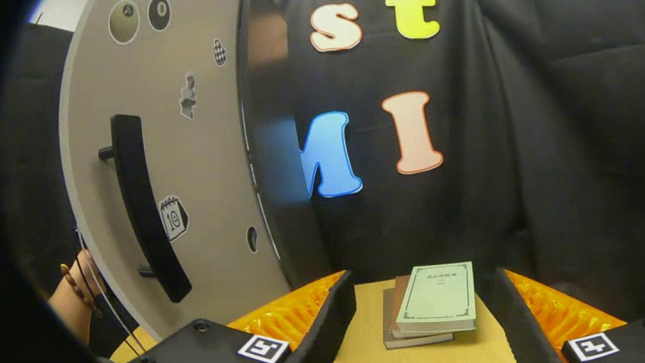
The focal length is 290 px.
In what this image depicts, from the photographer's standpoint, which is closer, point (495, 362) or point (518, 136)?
point (495, 362)

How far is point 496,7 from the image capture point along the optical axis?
631 mm

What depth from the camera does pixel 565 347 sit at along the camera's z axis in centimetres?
5.0

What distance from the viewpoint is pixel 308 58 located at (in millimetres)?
882

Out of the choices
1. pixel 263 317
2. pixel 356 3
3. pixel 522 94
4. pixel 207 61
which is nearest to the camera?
pixel 263 317

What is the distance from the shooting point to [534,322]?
0.072 metres

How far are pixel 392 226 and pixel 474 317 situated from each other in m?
0.467

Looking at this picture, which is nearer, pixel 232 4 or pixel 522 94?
pixel 232 4

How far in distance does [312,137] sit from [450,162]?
44.4cm

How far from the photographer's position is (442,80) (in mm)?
799

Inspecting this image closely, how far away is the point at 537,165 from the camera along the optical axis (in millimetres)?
630

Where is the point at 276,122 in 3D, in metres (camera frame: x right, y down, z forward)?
(-0.097, -0.128, 0.556)

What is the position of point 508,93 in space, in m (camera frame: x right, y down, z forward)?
(0.530, -0.297, 0.663)

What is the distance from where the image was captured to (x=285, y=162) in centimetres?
59.2

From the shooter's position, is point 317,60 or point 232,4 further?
point 317,60

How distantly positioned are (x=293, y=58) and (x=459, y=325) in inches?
38.20

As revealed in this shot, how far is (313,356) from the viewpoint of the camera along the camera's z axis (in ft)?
0.284

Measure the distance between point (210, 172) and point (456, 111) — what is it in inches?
30.24

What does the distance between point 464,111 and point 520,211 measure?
410 mm

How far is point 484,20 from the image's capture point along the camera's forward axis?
710 mm

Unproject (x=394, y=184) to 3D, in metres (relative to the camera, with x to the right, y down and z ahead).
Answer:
(0.222, 0.010, 0.857)

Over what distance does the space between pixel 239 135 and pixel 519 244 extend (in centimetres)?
86.6

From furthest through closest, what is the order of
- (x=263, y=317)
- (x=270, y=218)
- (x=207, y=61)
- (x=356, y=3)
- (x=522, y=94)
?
1. (x=356, y=3)
2. (x=522, y=94)
3. (x=270, y=218)
4. (x=207, y=61)
5. (x=263, y=317)
